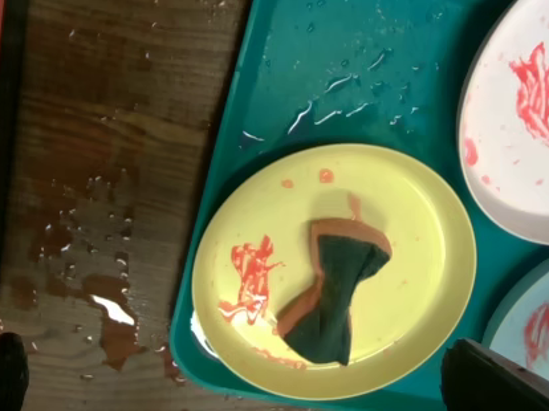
In image terms, the vertical direction the tray located at (362, 39) must move to reach the yellow-green plate located at (330, 179) is down.
To line the tray located at (362, 39) up with the gripper, the robot's other arm would have to move it in this image to the left.
The correct sideways move for the gripper to line up with the yellow-green plate located at (330, 179) is to the right.
